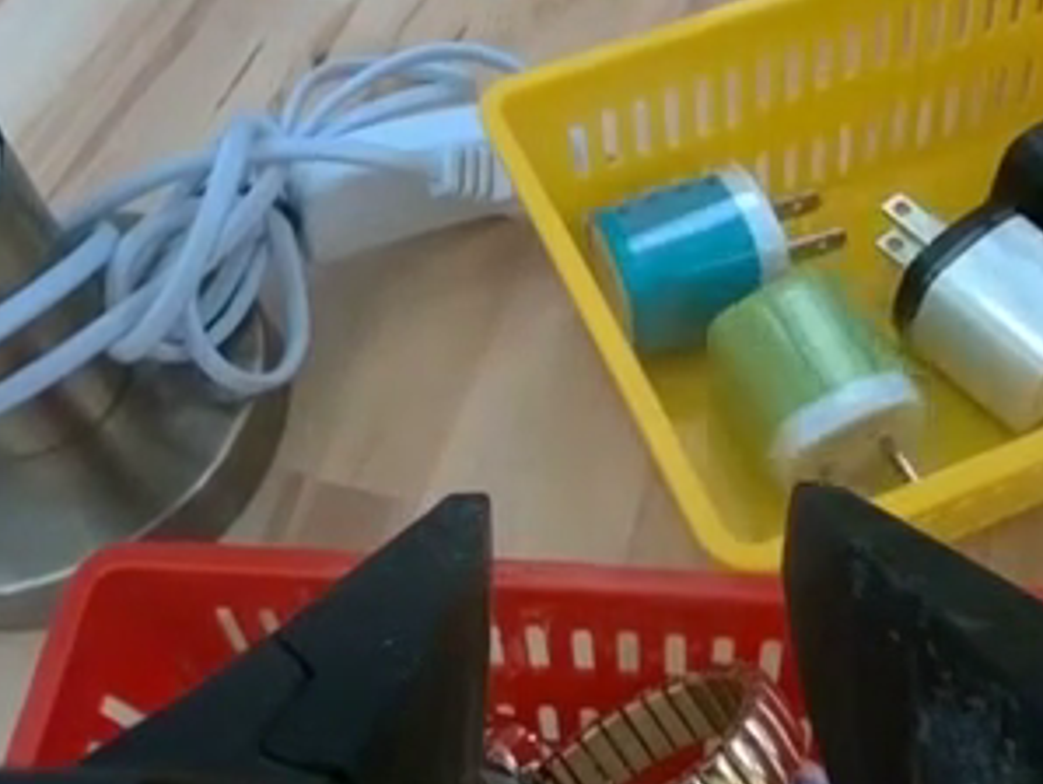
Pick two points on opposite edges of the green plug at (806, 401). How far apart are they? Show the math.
Physical size ≈ 3.3 cm
Edges: (740, 440), (895, 350)
Apparent size = √((895 − 740)² + (440 − 350)²) = 179 px
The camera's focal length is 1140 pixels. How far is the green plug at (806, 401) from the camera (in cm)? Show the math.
Depth = focal length × physical size / apparent size = 1140 × 3.3 / 179 = 21.0 cm
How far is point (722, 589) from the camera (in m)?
0.158
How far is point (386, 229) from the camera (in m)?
0.254
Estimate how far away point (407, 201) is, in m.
0.250
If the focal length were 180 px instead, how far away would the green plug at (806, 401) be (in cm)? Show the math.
Depth = focal length × physical size / apparent size = 180 × 3.3 / 179 = 3.3 cm
